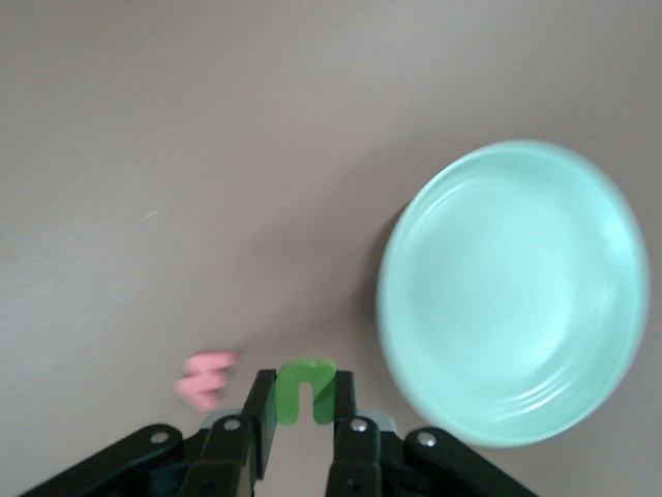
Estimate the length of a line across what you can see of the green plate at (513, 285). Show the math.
Physical size ≈ 20.1 cm
Edge pixels: (513, 142), (513, 445)
Size in the image = 445 - 142 = 303 px
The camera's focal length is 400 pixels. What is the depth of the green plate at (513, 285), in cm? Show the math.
Depth = focal length * physical size / size in the image = 400 * 20.1 / 303 = 26.5 cm
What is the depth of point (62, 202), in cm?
22.8
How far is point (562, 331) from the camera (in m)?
0.293
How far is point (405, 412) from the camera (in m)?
0.272
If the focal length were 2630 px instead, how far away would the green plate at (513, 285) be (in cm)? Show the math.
Depth = focal length * physical size / size in the image = 2630 * 20.1 / 303 = 174.5 cm
